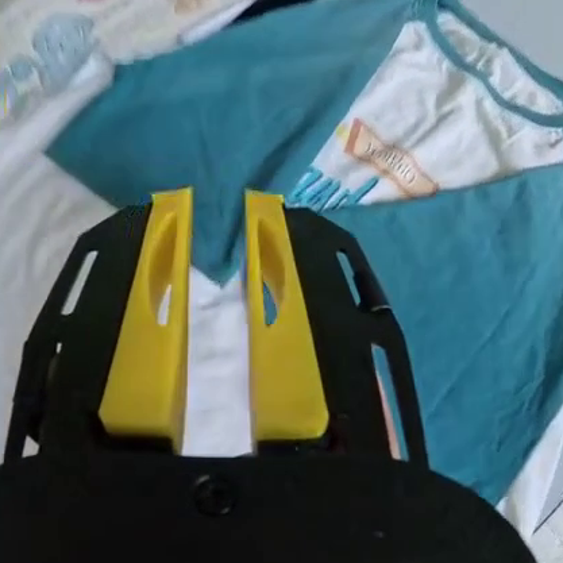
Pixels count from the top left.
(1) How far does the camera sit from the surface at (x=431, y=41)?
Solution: 37.9cm.
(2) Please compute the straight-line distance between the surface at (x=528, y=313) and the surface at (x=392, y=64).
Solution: 28.7cm.
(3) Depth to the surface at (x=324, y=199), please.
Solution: 32.7cm.
